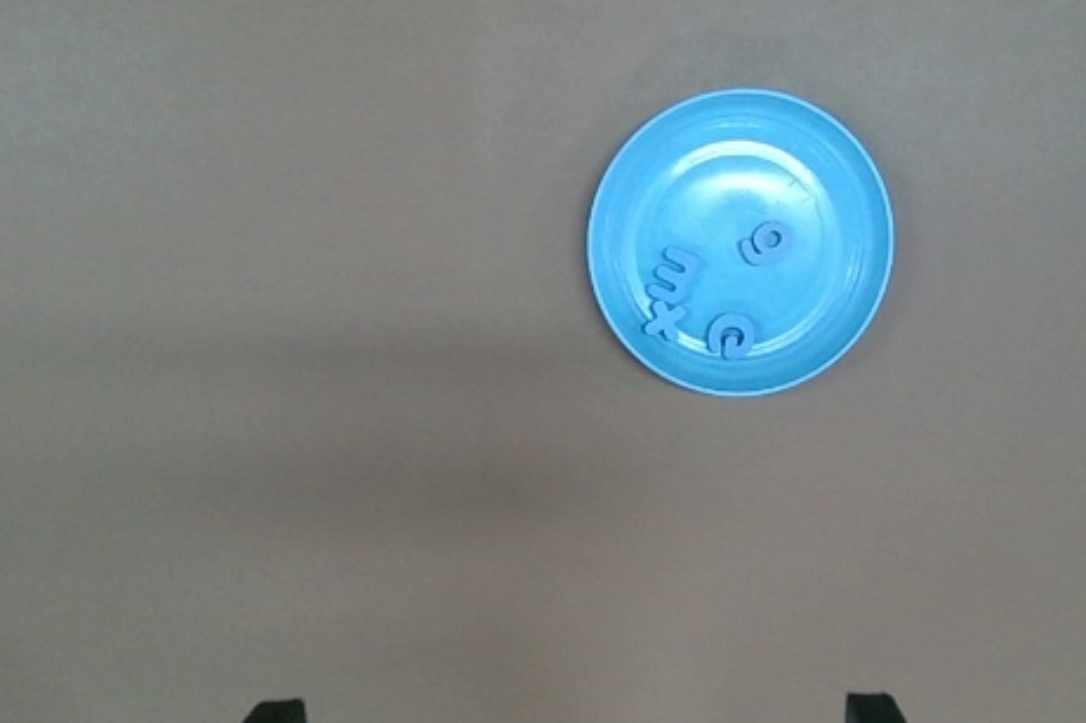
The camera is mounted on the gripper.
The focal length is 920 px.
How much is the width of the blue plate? Measured across, the blue plate comes to 19.6 centimeters.
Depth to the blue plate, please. Measured from the camera, the blue plate is 60.2 centimeters away.
